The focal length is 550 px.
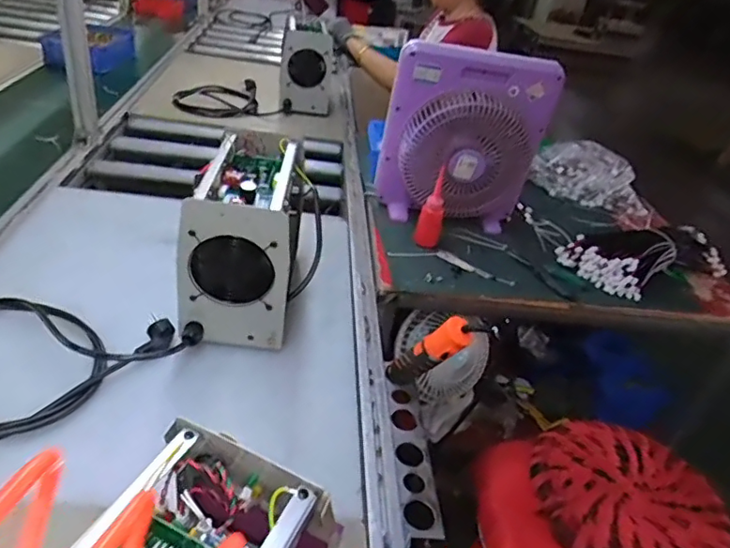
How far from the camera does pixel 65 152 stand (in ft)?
4.263

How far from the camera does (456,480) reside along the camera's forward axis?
1.371 m

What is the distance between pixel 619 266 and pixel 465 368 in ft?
1.221

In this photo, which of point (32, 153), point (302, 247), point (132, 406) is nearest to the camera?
point (132, 406)

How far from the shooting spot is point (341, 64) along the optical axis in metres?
2.280

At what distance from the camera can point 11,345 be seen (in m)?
0.727

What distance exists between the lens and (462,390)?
1.231 metres

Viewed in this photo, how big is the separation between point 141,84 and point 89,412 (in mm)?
1240

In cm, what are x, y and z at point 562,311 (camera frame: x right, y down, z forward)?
(37.6, 7.1, 105.2)

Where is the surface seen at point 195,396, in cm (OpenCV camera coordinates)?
(-22.8, 16.5, 74.5)

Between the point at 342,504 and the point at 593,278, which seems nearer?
the point at 342,504

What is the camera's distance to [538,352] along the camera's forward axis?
149.2cm

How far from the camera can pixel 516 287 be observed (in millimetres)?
1042

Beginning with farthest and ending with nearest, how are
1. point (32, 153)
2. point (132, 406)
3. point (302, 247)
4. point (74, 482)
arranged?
point (32, 153) > point (302, 247) > point (132, 406) > point (74, 482)

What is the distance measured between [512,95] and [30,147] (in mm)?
1085

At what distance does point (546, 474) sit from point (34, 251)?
0.937 meters

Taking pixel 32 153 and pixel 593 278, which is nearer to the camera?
pixel 593 278

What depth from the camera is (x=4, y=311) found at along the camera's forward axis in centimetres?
77.8

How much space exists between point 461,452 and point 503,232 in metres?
0.552

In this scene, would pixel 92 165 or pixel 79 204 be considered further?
pixel 92 165

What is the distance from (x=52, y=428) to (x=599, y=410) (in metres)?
1.348

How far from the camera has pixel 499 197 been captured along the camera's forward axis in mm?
1193

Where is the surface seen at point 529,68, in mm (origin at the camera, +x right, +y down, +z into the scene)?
(313, -392, 1050)
